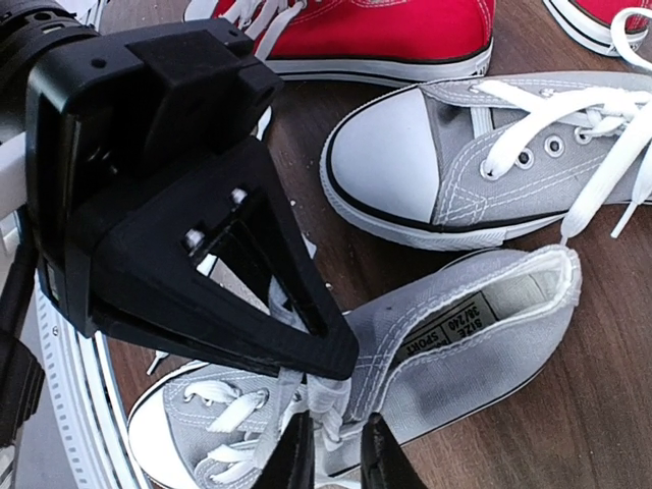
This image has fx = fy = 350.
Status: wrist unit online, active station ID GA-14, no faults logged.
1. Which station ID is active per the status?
GA-14
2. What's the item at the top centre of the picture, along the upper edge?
It's a red canvas sneaker with a white sole.
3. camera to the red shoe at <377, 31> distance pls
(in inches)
~6.6 in
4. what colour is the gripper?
Black
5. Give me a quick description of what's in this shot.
A black robot gripper is over a grey canvas sneaker and its white laces, with another grey sneaker and red ones nearby on a dark wood-look surface.
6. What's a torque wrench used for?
It tightens bolts or nuts to a set torque.
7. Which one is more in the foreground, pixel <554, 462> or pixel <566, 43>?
pixel <554, 462>
